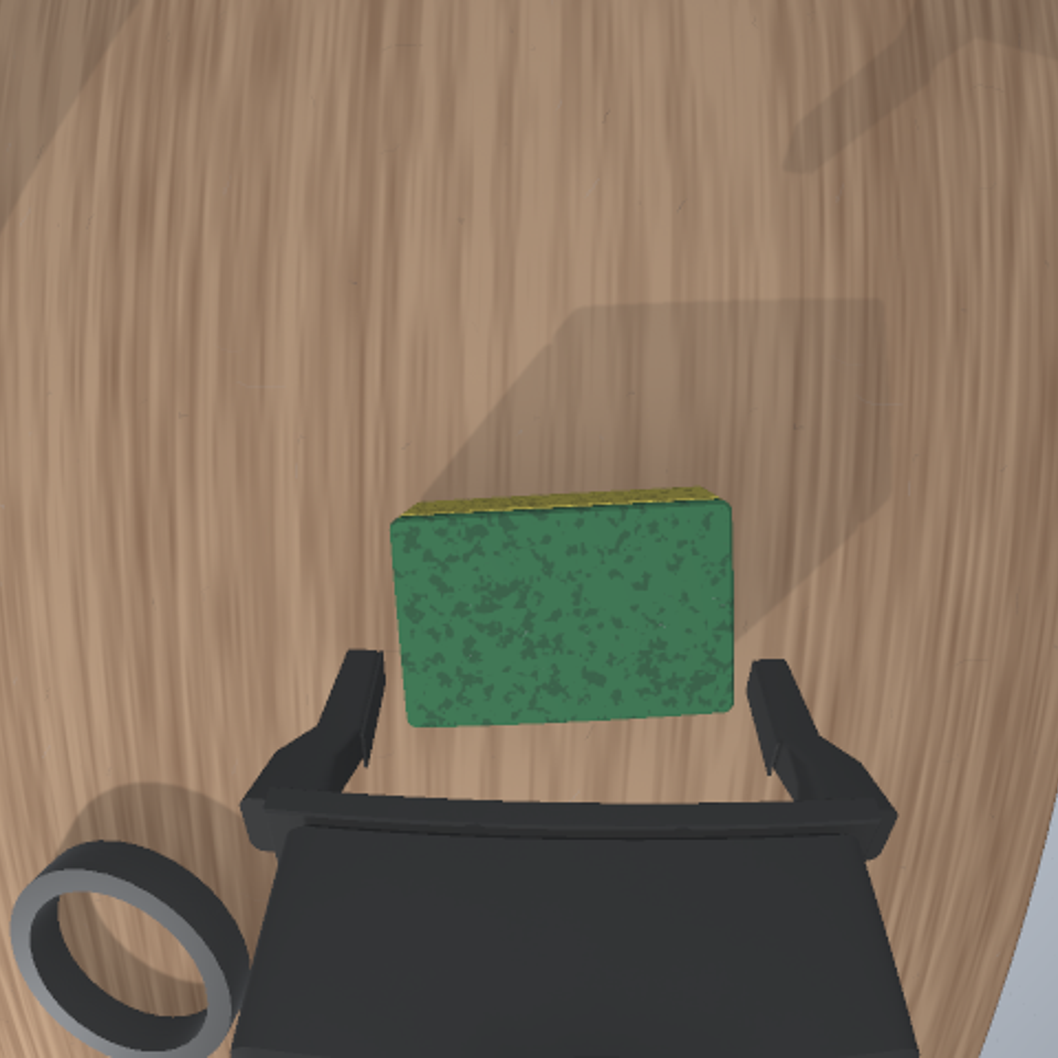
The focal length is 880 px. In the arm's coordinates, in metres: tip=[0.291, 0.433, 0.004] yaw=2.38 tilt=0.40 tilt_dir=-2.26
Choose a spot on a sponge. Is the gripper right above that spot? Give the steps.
Sponge: at (565, 607)
Spot straight below the gripper: (566, 622)
Error right in the image ≈ 0.000 m
Error up in the image ≈ 0.004 m
Image right, in the arm's axes = (cos(yaw), sin(yaw)) = (cos(2.38), sin(2.38)) = (-0.724, 0.690)
Image up, in the arm's axes = (-sin(yaw), cos(yaw)) = (-0.690, -0.724)
Move = error right * image right + error up * image up = 0.000 * (-0.724, 0.690) + 0.004 * (-0.690, -0.724) = (-0.003, -0.003) m
Target = tip + move = (0.291, 0.433) + (-0.003, -0.003) = (0.288, 0.430) m
Distance to move = sqrt((-0.003)^2 + (-0.003)^2) = 0.004 m
Lined up (within 0.02 m)? 0.004 < 0.02, so yes
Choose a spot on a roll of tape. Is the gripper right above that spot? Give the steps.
Roll of tape: at (166, 902)
Spot straight below the gripper: (566, 622)
Error right in the image ≈ -0.133 m
Error up in the image ≈ -0.113 m
Image right, in the arm's axes = (cos(yaw), sin(yaw)) = (cos(2.38), sin(2.38)) = (-0.724, 0.690)
Image up, in the arm's axes = (-sin(yaw), cos(yaw)) = (-0.690, -0.724)
Move = error right * image right + error up * image up = -0.133 * (-0.724, 0.690) + (-0.113) * (-0.690, -0.724) = (0.174, -0.010) m
Target = tip + move = (0.291, 0.433) + (0.174, -0.010) = (0.465, 0.423) m
Distance to move = sqrt(0.174^2 + (-0.010)^2) = 0.174 m
Lined up (within 0.02 m)? 0.174 >= 0.02, so no
